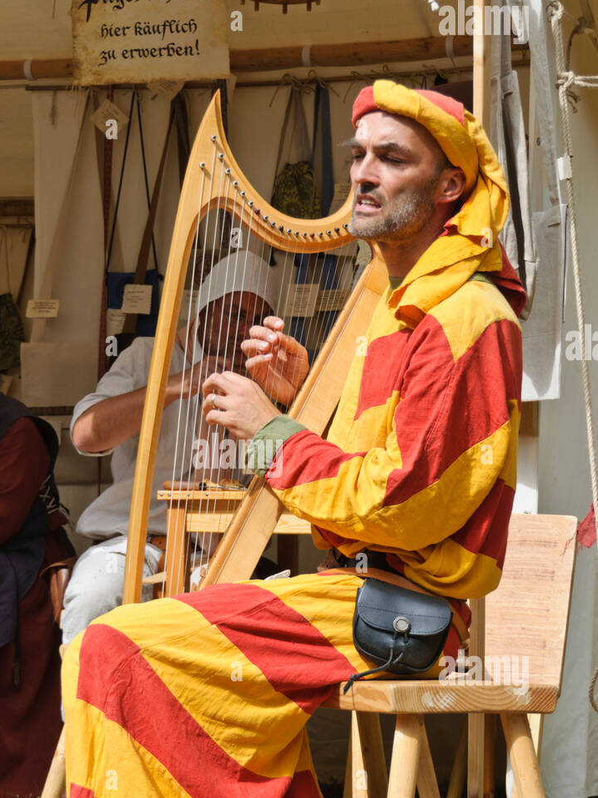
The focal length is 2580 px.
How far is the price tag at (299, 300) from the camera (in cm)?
818.0
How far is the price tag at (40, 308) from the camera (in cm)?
973.4
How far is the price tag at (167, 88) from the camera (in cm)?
953.1
